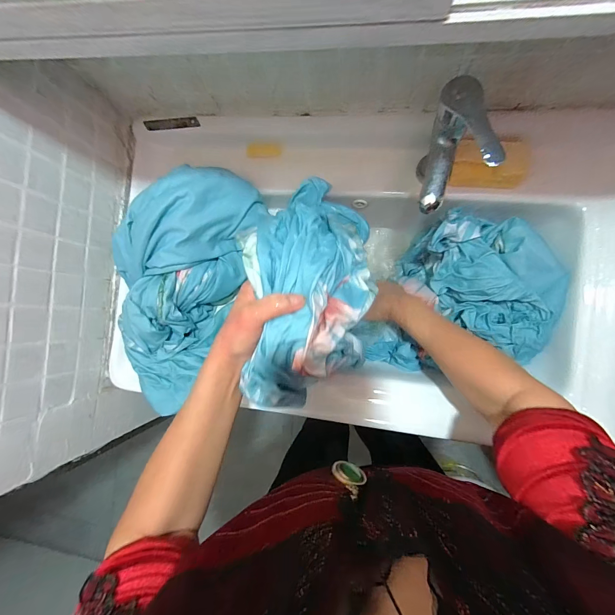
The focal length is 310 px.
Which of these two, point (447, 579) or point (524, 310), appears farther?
point (524, 310)

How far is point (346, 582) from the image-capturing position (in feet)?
0.689

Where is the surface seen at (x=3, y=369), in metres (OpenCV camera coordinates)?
(-0.375, 0.076, 0.378)

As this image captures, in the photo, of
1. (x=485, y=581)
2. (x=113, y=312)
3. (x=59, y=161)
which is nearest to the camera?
(x=485, y=581)

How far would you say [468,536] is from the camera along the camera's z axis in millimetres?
216

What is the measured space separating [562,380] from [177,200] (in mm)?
640

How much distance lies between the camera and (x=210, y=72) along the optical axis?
0.425 m

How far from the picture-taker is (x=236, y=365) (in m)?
0.329

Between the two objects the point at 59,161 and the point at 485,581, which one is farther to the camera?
the point at 59,161

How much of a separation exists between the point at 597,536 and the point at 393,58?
0.492 m

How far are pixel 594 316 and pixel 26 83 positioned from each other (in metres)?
0.824

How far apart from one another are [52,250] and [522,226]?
0.687 meters

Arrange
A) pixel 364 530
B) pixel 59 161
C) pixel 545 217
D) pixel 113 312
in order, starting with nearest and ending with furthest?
1. pixel 364 530
2. pixel 59 161
3. pixel 545 217
4. pixel 113 312

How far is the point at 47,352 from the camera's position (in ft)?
1.416

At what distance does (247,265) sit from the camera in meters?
0.320

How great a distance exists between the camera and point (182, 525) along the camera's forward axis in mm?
308

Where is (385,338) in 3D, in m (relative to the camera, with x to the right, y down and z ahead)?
(0.141, 0.057, 0.555)

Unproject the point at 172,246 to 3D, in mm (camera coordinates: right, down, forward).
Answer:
(-197, -90, 449)

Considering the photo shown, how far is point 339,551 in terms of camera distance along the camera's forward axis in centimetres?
23.0

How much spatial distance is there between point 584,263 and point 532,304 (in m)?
0.088

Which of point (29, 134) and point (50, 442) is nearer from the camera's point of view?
point (29, 134)

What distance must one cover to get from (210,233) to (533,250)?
485 mm

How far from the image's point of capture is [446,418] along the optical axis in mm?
467
